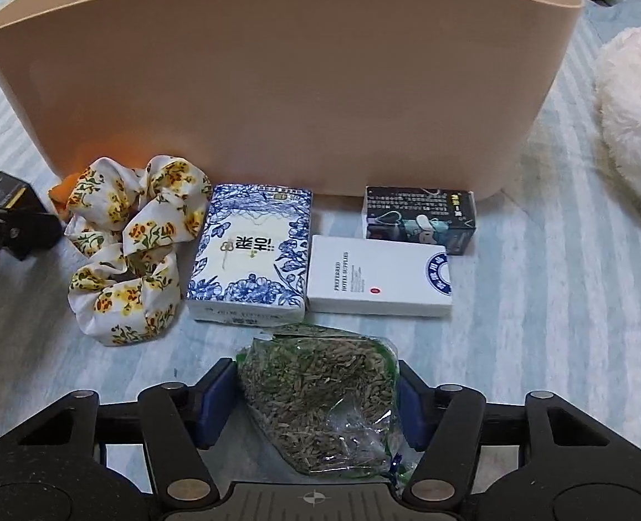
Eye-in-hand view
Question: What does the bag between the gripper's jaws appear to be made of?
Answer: The bag appears to be made of clear plastic.

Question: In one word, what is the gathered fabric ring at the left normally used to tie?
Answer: Hair

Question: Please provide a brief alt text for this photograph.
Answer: A black gripper is positioned around a clear bag of dried material, with small boxes and other items on a striped cloth.

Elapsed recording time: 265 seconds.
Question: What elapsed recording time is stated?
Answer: 265 seconds

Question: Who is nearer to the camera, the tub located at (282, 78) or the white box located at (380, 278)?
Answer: The tub is closer.

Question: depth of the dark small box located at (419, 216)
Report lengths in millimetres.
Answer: The camera is 177 mm from the dark small box located at (419, 216).

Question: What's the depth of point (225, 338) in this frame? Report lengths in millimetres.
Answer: It's 167 mm away.

